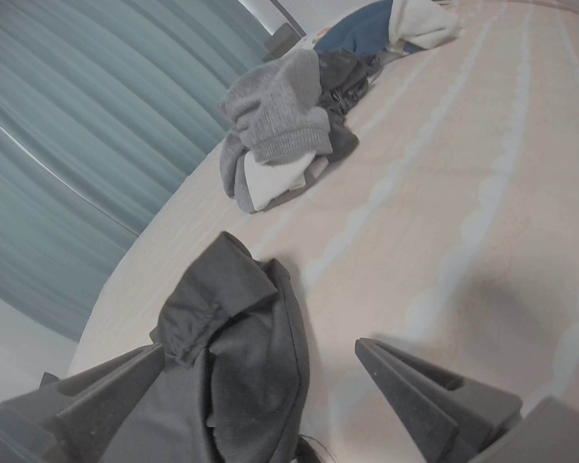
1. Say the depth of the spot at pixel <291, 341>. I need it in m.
0.117 m
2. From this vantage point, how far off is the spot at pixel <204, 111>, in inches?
45.9 in
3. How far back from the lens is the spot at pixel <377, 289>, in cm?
11.7 cm
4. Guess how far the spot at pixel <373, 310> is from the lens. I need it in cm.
11.1 cm
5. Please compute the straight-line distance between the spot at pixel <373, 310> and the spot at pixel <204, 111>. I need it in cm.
145.3 cm
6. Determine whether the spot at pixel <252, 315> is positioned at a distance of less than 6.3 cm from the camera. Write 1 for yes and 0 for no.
0
